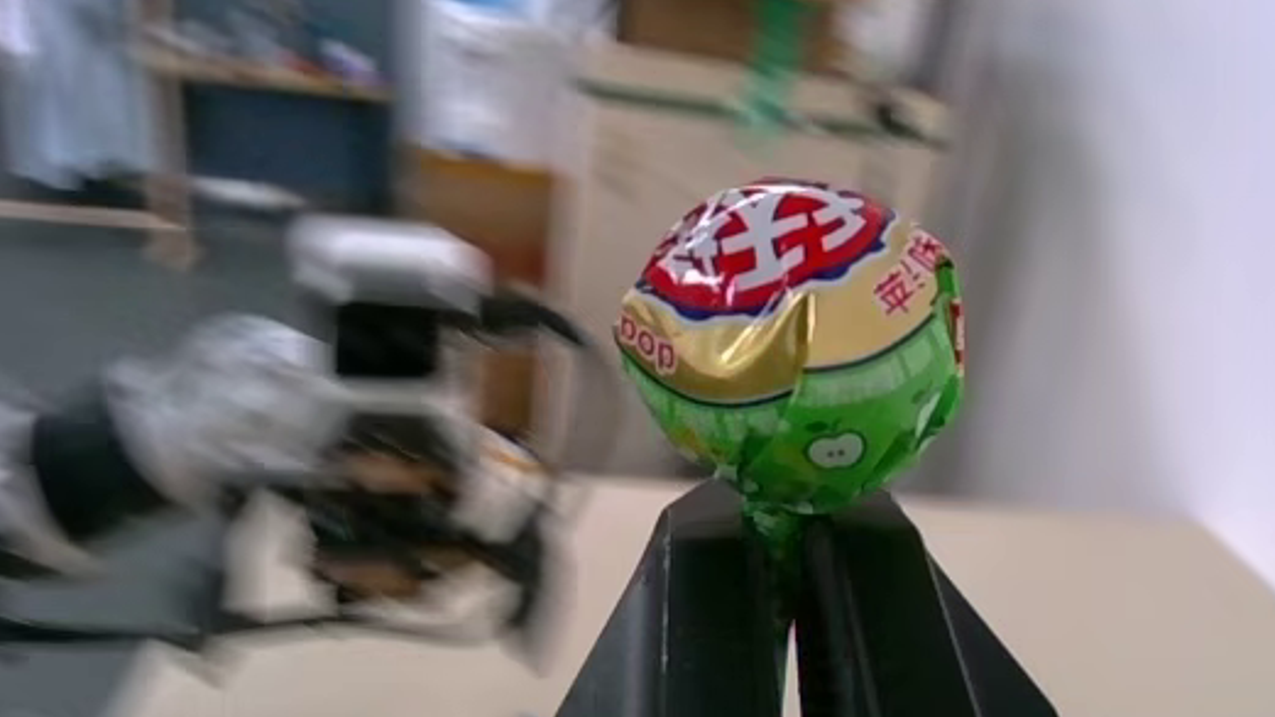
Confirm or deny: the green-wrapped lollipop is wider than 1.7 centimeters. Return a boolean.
True
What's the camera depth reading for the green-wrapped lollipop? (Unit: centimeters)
About 7.2 centimeters.
